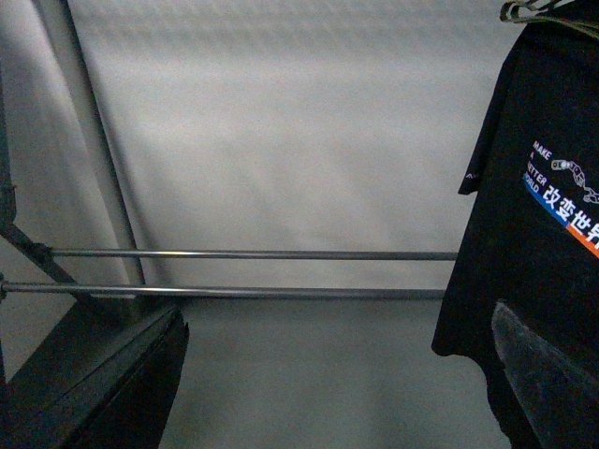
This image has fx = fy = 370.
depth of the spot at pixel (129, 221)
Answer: 1.532 metres.
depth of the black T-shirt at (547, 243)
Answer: 0.612 metres.
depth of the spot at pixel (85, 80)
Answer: 1.265 metres.
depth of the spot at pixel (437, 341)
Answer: 0.934 metres.
